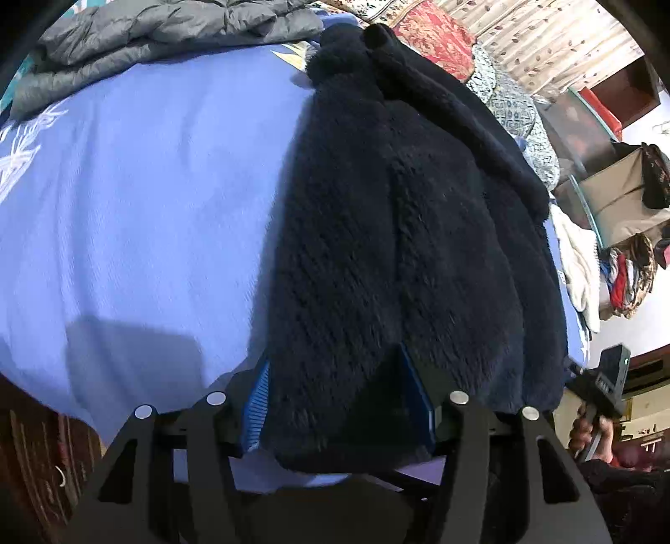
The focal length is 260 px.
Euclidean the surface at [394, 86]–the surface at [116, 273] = 28.6 centimetres
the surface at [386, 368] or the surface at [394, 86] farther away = The surface at [394, 86]
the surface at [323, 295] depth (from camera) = 11.8 centimetres
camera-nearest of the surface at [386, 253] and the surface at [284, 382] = The surface at [284, 382]
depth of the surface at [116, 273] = 9.8 centimetres
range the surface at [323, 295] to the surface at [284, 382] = 4.3 centimetres
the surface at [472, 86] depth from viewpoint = 43.9 centimetres
